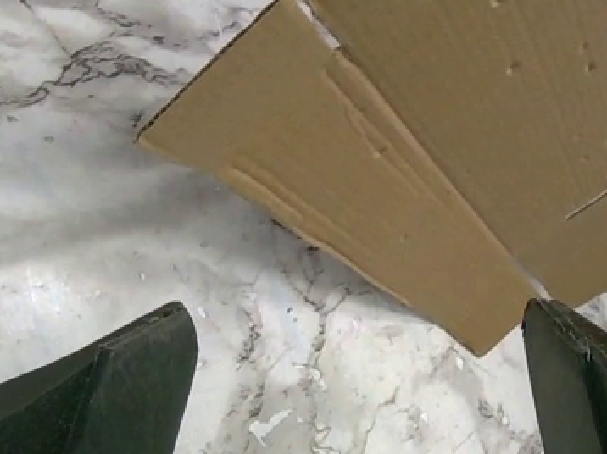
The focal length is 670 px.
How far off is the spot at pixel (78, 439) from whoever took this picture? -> 9.7 cm
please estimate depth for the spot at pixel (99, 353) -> 11.2 cm
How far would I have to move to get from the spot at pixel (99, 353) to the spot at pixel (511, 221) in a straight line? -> 21.1 cm
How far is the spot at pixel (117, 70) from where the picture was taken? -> 23.0 cm
